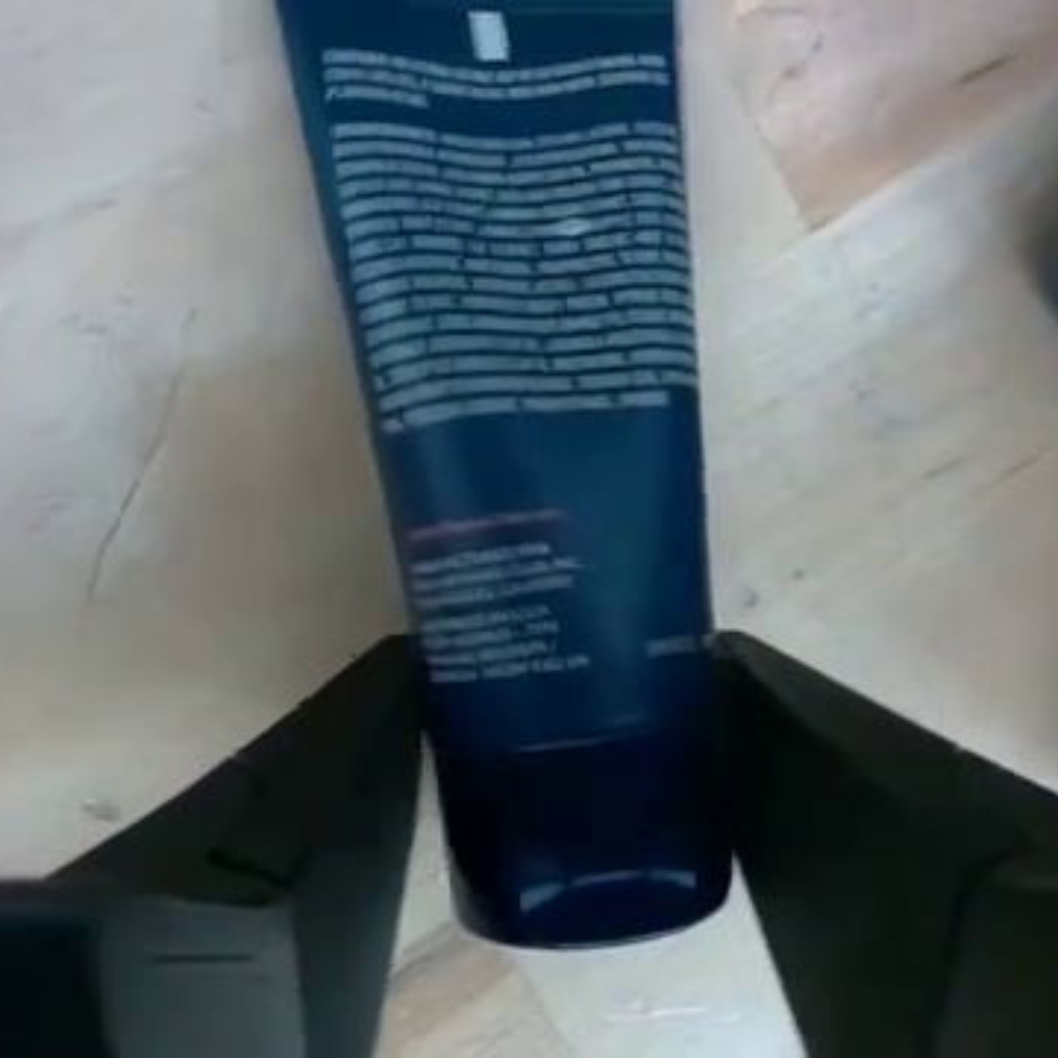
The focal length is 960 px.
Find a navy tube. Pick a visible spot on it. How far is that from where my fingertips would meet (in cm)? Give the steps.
Where the fingertips would meet: pixel (583, 688), depth: about 10.9 cm
Navy tube: pixel (486, 107), depth: about 8.7 cm
Forward = object depth - fingertip depth = 8.7 - 10.9 = -2.2 cm
Right of the fingertips: about -1.1 cm
Down from the fingertips: about -5.7 cm
Straight-line distance = sqrt(forward^2 + right^2 + down^2) = sqrt((-2.2)^2 + (-1.1)^2 + (-5.7)^2) = 6.2 cm
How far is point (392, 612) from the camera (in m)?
0.11
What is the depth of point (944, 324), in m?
0.12
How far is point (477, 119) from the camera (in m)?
0.09
